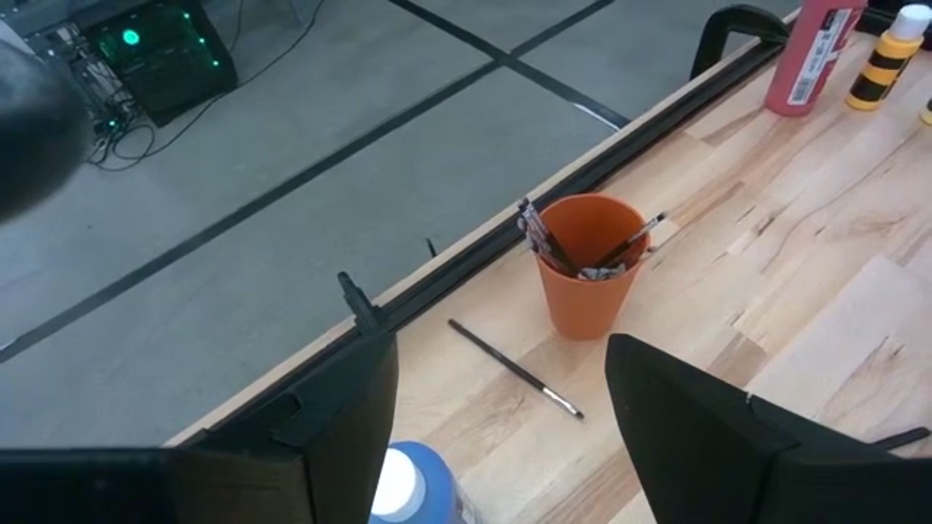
Q1. To stretch a string straight from the camera to one object, which needs the shorter string, the white cap seen at (x=402, y=489) or the orange plastic cup?
A1. the white cap

Q2. In which direction, leftward or rightward from the camera, would a sideways sweep of the white cap seen at (x=402, y=489) bring it into contact with the orange plastic cup?
A2. rightward

Q3. Which direction should the white cap seen at (x=402, y=489) be nudged, right or left, to bring it sideways toward the orange plastic cup in the picture?
A3. right

Q4. Picture a shutter sliding down over the image from the top. Which gets covered first: the white cap seen at (x=402, y=489) or the orange plastic cup?
A4. the orange plastic cup

